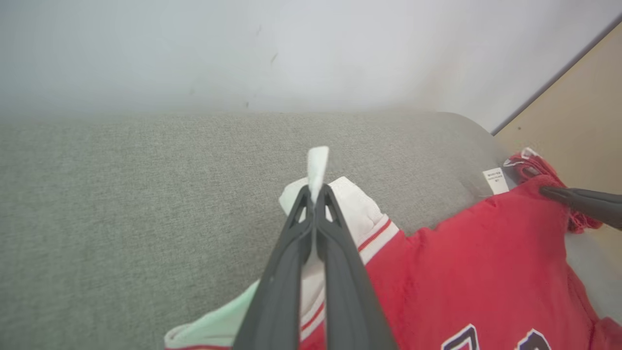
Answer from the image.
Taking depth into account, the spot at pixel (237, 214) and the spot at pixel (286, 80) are 31.7cm apart.
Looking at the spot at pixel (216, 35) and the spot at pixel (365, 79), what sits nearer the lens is the spot at pixel (216, 35).
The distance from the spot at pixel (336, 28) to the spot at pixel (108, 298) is 44.4cm.
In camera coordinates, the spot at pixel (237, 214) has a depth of 18.0cm.
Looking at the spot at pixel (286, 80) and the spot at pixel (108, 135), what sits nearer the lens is the spot at pixel (108, 135).
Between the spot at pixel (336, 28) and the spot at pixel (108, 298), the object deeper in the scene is the spot at pixel (336, 28).
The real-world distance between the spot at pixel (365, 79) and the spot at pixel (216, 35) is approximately 31.0cm.
